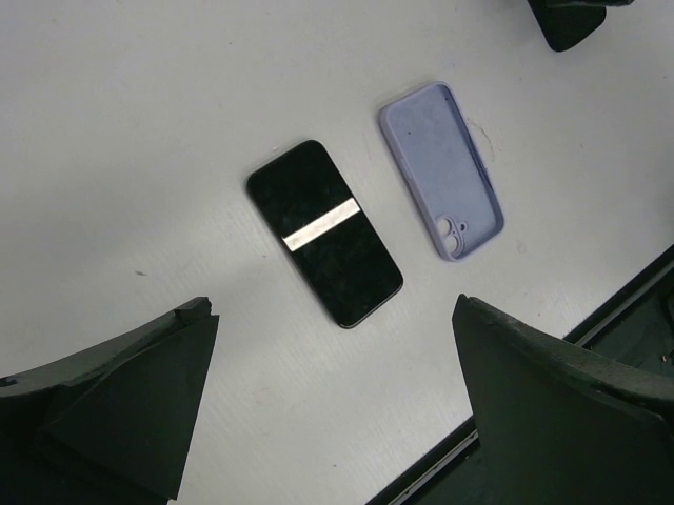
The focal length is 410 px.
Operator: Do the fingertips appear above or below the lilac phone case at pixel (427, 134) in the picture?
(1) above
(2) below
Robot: 2
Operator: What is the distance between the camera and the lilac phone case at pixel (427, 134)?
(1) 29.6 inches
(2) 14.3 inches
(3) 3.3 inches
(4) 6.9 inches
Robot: 2
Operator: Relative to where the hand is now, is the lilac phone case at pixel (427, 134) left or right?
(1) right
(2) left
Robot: 1
